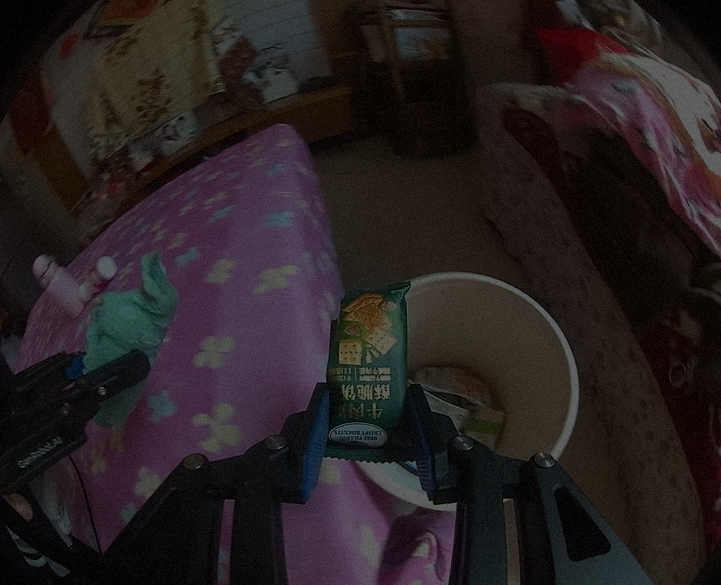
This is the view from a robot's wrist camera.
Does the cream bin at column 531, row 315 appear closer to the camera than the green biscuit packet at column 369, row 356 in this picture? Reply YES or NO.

NO

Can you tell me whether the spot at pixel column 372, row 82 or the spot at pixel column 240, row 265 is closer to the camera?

Closer: the spot at pixel column 240, row 265

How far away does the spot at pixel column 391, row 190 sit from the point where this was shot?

Roughly 107 cm.

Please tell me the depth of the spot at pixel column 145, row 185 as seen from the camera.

About 106 cm.

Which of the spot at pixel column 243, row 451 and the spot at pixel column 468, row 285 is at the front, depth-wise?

Closer: the spot at pixel column 243, row 451

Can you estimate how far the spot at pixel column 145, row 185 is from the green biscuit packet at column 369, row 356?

Close to 173 cm.

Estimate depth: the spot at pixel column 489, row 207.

Maybe 79 cm.

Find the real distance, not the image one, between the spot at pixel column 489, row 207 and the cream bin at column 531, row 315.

I get 65 cm.

